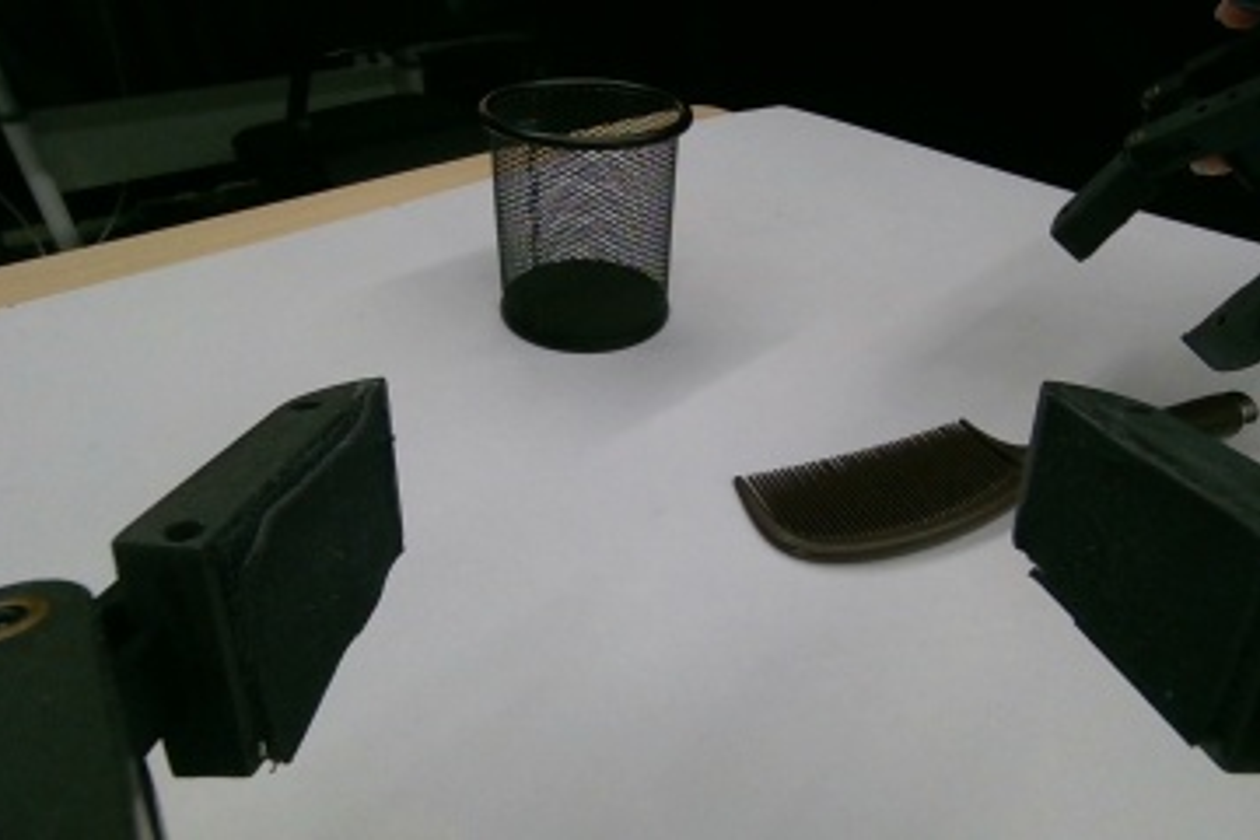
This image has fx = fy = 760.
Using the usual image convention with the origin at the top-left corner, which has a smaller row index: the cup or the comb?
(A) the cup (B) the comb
(A) the cup
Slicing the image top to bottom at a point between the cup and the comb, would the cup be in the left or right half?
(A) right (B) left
(B) left
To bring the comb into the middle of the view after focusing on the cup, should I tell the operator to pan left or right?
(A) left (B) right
(B) right
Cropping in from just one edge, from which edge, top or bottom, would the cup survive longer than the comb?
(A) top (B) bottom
(B) bottom
